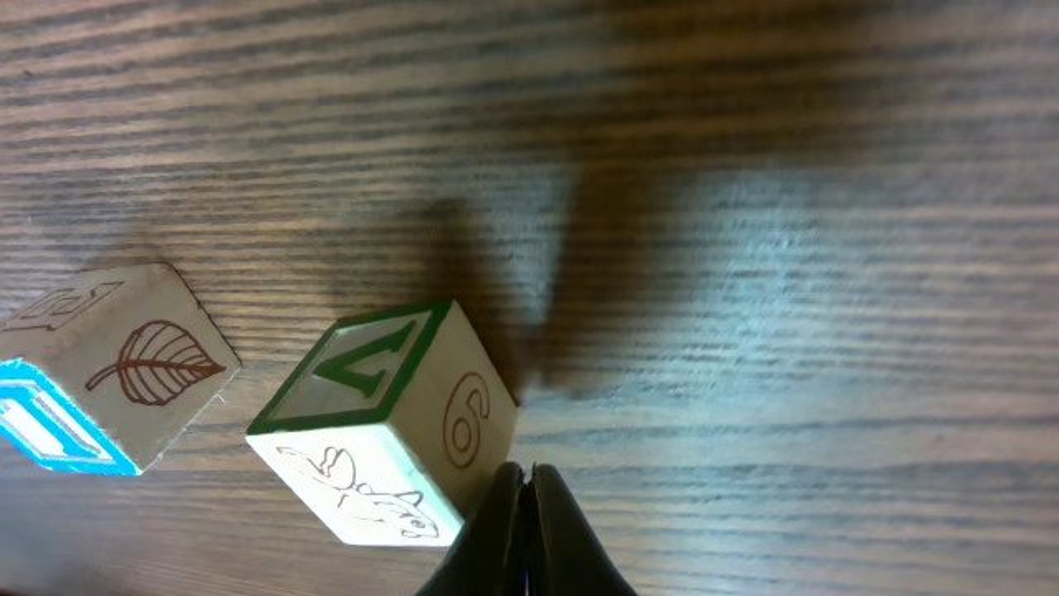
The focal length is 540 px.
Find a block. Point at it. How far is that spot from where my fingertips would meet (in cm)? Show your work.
Where the fingertips would meet: pixel (523, 493), depth ≈ 9.5 cm
Block: pixel (119, 361), depth ≈ 10.0 cm
Ahead = object depth - fingertip depth = 10.0 - 9.5 = 0.5 cm
Right of the fingertips ≈ -7.6 cm
Down from the fingertips ≈ -2.2 cm
Straight-line distance = √(ahead² + right² + down²) = √(0.5² + (-7.6)² + (-2.2)²) = 7.9 cm
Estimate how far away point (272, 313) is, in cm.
11.2
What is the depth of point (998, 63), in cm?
5.9
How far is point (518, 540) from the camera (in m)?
0.07
